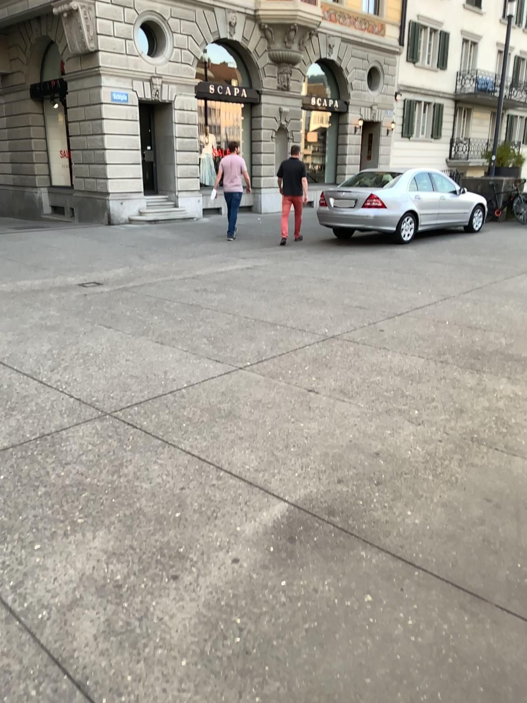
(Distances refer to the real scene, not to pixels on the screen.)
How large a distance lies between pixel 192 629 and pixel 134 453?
1.27m

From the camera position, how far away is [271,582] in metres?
2.08

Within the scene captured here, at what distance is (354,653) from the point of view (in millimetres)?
1773

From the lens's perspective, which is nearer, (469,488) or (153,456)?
(469,488)

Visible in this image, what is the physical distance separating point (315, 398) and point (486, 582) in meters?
1.80

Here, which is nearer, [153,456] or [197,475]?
[197,475]

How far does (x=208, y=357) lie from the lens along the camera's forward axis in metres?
4.54

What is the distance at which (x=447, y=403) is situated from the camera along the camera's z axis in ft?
11.9

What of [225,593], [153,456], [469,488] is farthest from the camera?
[153,456]

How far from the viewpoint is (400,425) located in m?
3.33

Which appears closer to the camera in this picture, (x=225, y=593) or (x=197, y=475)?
(x=225, y=593)

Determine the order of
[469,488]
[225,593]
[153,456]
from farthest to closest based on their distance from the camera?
[153,456] > [469,488] > [225,593]

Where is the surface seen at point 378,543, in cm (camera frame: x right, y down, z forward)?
(45, 76, 229)

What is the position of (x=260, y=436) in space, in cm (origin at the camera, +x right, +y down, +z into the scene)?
(-2, 48, 321)

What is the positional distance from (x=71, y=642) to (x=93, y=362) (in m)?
2.79

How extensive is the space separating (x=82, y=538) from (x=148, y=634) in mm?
614

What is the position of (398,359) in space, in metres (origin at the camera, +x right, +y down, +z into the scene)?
(1.02, 0.08, 4.46)

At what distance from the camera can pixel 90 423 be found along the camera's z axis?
337cm

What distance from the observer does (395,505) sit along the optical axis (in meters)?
2.55

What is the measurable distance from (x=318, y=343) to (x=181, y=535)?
2765 mm

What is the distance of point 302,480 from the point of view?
2.76 meters

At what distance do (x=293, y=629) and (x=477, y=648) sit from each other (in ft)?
1.85

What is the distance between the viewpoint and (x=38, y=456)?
300cm
